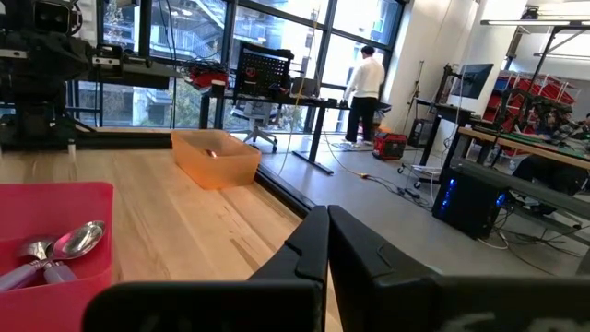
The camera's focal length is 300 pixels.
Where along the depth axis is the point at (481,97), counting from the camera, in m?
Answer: 3.09 m
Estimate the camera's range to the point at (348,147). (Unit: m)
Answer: 4.66 m
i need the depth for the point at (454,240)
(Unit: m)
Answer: 2.49 m
